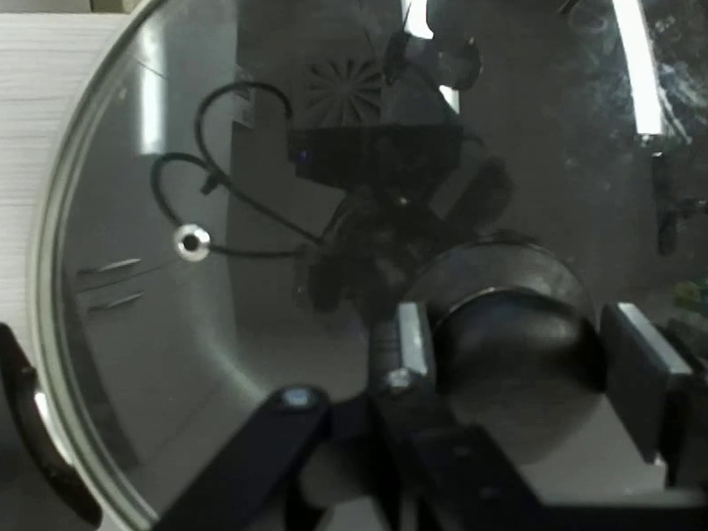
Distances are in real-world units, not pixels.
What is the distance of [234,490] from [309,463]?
0.015 m

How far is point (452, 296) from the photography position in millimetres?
174

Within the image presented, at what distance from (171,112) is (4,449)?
0.377 ft

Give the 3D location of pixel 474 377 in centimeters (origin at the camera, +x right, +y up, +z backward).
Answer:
(3.0, -2.8, -16.1)

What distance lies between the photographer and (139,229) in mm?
213

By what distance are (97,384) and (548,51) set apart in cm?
17.9

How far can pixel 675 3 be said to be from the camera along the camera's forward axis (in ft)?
0.655

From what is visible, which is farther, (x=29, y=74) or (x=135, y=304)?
(x=29, y=74)

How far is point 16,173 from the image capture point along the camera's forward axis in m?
0.302

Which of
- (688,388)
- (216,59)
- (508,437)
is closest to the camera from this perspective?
(688,388)

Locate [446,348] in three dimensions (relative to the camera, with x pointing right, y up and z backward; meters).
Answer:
(0.023, -0.021, -0.163)

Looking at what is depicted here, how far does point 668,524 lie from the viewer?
0.091 meters

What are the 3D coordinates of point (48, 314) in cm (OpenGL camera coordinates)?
(-9.3, -1.5, -20.9)

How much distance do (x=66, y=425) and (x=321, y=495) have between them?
0.421 feet

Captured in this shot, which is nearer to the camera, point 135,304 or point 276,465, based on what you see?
point 276,465

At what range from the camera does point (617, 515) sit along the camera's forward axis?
0.093 m

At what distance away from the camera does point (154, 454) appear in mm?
224

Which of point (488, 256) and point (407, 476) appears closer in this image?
point (407, 476)

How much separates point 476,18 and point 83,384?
0.556 feet

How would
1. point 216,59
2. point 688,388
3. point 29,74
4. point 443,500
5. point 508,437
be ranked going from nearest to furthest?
point 443,500
point 688,388
point 508,437
point 216,59
point 29,74

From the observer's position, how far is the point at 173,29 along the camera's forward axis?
0.647 ft

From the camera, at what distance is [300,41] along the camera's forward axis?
0.203m

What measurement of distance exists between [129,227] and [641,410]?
0.515 feet
